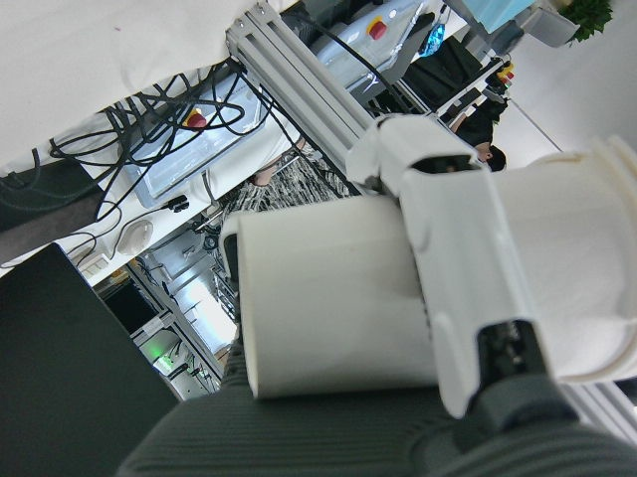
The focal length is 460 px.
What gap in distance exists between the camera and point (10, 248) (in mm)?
583

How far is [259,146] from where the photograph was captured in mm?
1087

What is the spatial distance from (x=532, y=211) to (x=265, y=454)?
0.248ft

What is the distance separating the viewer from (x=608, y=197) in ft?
0.33

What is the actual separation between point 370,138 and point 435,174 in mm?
29

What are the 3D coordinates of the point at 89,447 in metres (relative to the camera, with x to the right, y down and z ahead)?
(-0.263, 0.235, 0.525)

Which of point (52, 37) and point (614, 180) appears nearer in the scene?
point (614, 180)

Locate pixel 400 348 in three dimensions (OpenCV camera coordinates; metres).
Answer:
(0.017, 0.023, 0.098)

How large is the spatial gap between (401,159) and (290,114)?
41.7cm

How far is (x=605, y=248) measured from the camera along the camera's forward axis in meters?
0.10

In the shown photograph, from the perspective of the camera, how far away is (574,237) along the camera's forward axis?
0.326 ft

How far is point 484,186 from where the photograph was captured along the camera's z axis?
89mm

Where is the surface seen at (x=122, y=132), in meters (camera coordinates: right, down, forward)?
(-0.262, -0.146, 0.614)

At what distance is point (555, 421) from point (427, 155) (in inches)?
2.22

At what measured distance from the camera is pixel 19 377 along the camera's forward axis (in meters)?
0.54

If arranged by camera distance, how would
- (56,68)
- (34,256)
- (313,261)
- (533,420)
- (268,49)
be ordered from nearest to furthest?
(533,420), (313,261), (56,68), (268,49), (34,256)

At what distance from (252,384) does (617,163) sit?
0.314 feet

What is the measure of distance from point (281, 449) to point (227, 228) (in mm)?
72

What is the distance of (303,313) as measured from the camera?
0.10m

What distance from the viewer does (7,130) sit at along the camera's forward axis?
16.36 inches

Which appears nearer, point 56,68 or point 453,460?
point 453,460

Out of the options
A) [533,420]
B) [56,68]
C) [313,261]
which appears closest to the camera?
[533,420]

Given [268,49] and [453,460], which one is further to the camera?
[268,49]
